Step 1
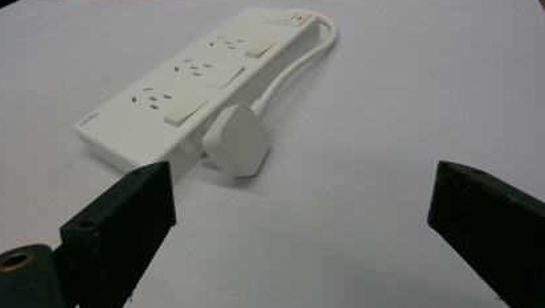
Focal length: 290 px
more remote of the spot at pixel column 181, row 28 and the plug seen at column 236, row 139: the spot at pixel column 181, row 28
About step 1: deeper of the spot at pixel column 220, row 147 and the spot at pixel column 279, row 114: the spot at pixel column 279, row 114
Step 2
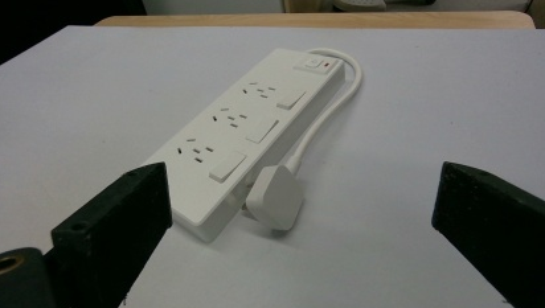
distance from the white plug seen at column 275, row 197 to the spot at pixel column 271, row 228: 3.1 cm
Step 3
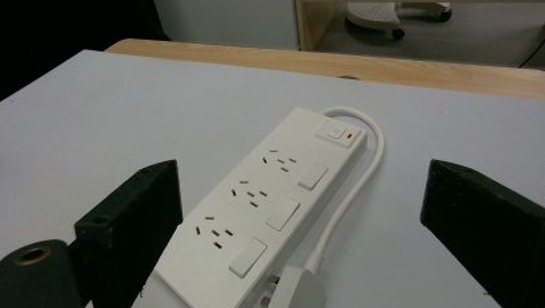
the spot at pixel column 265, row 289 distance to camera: 21.1 cm
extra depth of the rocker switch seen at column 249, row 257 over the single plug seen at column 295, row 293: 3.1 cm
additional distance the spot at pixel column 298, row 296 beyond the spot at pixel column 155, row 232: 10.0 cm
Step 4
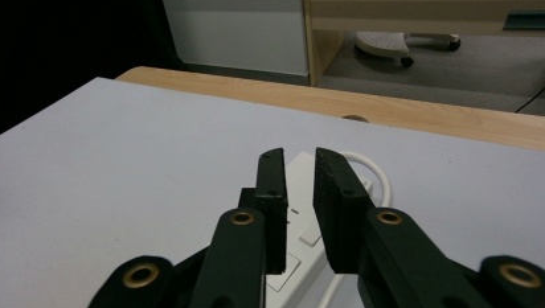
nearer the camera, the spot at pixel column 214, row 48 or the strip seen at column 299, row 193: the strip seen at column 299, row 193
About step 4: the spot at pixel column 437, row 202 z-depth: 27.2 cm
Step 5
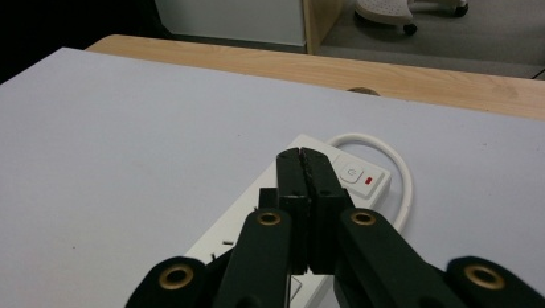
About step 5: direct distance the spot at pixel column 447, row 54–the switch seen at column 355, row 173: 149.5 cm
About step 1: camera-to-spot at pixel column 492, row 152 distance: 16.6 cm
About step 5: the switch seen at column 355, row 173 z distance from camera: 21.4 cm
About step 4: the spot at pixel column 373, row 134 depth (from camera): 35.5 cm
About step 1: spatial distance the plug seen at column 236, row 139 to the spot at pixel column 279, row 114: 6.3 cm
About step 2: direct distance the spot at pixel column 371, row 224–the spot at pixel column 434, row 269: 4.3 cm
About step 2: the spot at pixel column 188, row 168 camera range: 22.2 cm
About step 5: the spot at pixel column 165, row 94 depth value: 37.3 cm
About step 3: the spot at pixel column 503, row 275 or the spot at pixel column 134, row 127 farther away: the spot at pixel column 134, row 127
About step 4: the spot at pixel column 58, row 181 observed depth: 37.8 cm
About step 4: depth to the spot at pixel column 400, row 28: 123.7 cm
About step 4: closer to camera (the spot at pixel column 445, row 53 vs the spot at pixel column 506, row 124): the spot at pixel column 506, row 124
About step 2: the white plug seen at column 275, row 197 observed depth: 18.5 cm
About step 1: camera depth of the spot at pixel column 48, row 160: 21.5 cm
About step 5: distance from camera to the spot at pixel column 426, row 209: 21.5 cm
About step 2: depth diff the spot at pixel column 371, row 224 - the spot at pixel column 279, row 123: -4.8 cm
